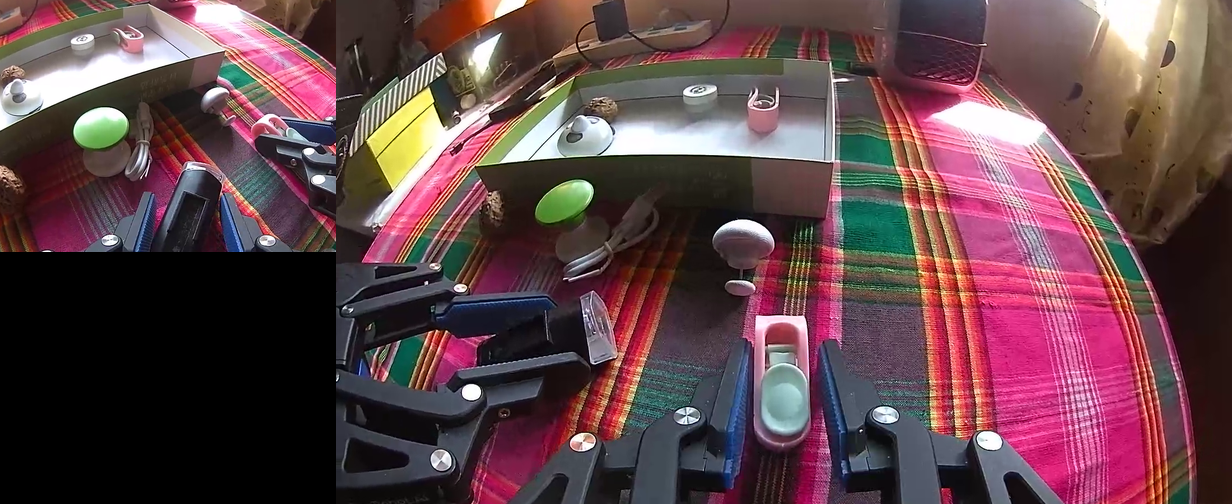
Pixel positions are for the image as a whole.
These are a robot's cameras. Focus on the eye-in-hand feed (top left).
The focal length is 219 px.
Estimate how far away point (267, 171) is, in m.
0.154
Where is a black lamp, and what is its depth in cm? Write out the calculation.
Position in the image: (190, 215)
Endpoints: (164, 212), (207, 229)
Apparent size = sqrt((207 - 164)^2 + (229 - 212)^2) = 46 px
Real size ≈ 2.4 cm
Depth = focal length * real size / apparent size = 219 * 2.4 / 46 = 11.4 cm
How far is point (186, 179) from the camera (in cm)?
11.8
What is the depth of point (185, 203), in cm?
11.0
